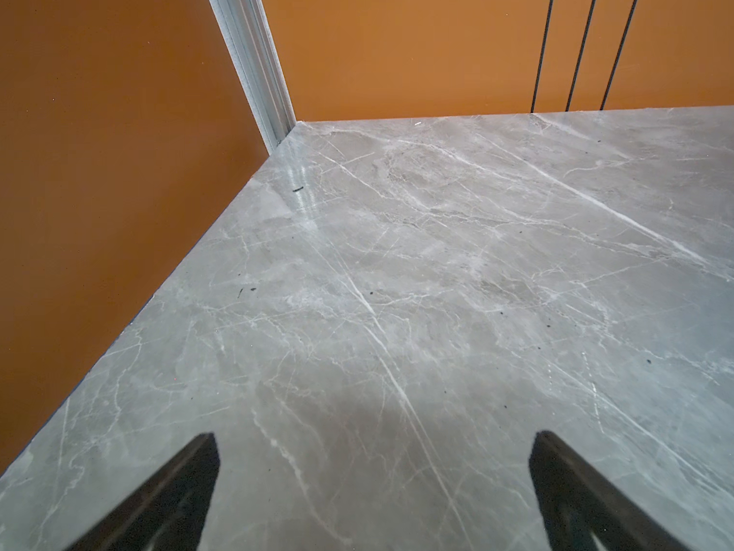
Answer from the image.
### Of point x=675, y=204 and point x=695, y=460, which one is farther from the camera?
point x=675, y=204

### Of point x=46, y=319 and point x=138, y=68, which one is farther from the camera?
point x=138, y=68

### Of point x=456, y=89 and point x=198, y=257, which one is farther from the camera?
point x=456, y=89

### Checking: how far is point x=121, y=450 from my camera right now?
193 mm

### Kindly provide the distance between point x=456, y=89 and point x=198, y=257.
340 mm

